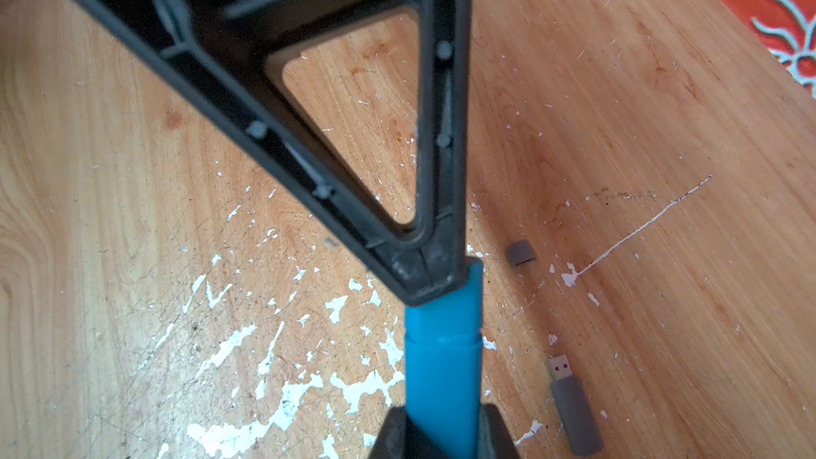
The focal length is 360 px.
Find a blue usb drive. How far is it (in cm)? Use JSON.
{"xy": [443, 380], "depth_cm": 9.0}
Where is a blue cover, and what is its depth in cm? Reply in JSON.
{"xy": [449, 299], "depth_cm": 8.9}
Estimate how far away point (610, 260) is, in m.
0.27
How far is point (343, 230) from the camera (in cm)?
7.8
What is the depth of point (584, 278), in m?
0.26
